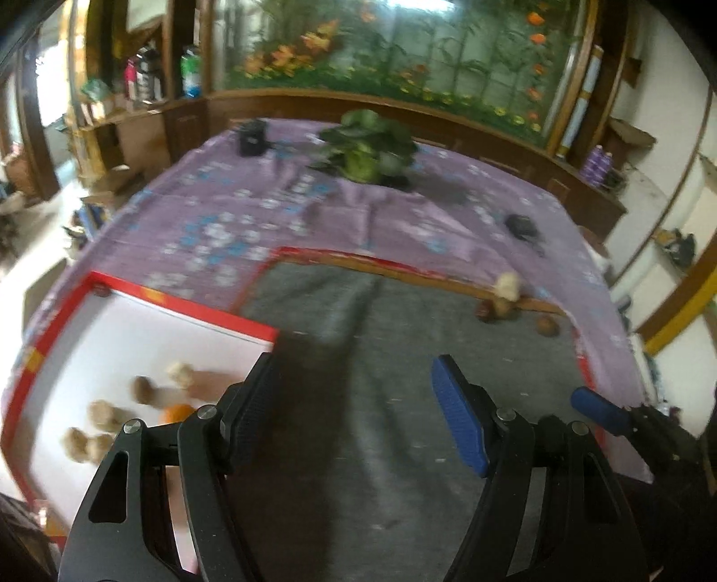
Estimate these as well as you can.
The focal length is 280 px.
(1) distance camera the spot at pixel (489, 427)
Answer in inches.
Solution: 2.7 inches
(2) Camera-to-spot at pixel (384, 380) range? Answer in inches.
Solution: 8.5 inches
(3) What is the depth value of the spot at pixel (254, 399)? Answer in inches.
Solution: 3.3 inches
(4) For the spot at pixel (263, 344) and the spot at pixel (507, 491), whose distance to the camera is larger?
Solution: the spot at pixel (263, 344)
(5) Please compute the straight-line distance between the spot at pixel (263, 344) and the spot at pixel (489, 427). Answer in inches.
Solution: 7.4 inches
